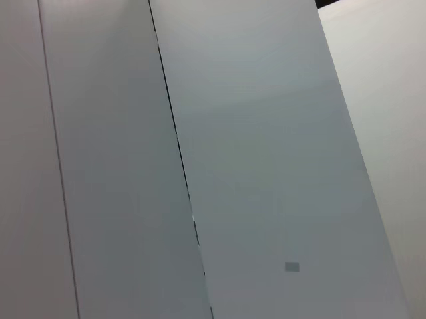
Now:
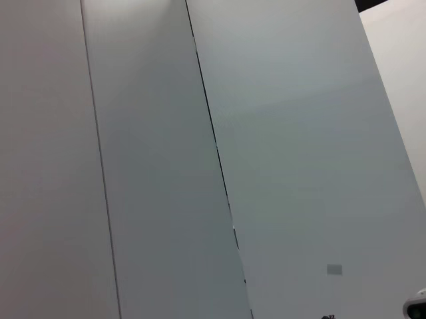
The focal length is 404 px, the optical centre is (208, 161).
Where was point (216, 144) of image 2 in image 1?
[178, 141]
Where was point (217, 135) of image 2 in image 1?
[179, 133]
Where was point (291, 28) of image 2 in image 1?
[253, 29]
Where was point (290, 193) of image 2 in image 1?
[250, 191]
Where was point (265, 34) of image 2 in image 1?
[228, 33]
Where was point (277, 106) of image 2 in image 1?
[238, 106]
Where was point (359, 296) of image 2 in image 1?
[315, 292]
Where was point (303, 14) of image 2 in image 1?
[265, 15]
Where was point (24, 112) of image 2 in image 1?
out of view
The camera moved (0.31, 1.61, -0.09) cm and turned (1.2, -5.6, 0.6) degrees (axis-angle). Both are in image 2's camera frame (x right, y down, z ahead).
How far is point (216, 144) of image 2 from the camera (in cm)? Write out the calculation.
In image 1: (178, 141)
Lens distortion: small
Corrected for the turn = (178, 141) rotated by (-1.2, 5.6, -0.6) degrees = (217, 150)
Disparity in y = 150 - 144 = 6 px, too small to triangulate
Depth ≈ 102.7 cm
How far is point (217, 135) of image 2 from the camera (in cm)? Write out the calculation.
In image 1: (179, 133)
Lens distortion: small
Corrected for the turn = (179, 133) rotated by (-1.2, 5.6, -0.6) degrees = (218, 142)
Disparity in y = 142 - 135 = 7 px, too small to triangulate
Depth ≈ 102.7 cm
